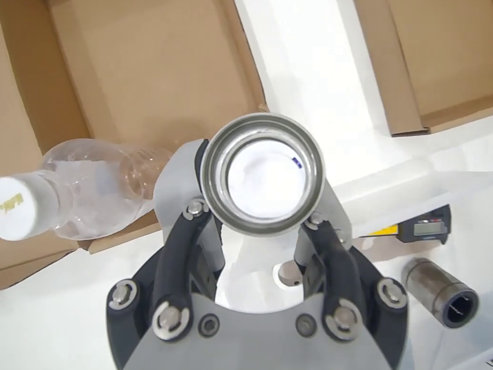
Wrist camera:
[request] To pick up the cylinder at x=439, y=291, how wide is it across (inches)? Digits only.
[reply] 1.9
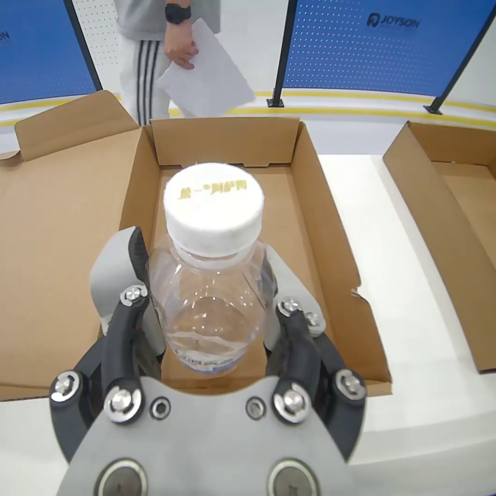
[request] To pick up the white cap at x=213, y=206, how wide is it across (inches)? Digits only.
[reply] 1.4
